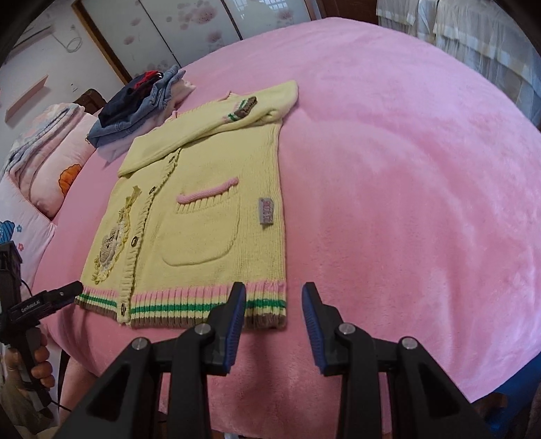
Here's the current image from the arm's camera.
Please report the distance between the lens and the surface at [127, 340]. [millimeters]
Looks like 156 millimeters.
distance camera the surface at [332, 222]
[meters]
Estimated at 0.152 meters.
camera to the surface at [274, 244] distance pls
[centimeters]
15.4 centimeters.
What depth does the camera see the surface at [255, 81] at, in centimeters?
I'd say 37.8 centimeters.
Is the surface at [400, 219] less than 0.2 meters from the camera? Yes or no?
yes
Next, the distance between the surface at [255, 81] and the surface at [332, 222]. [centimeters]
roughly 37.5 centimeters
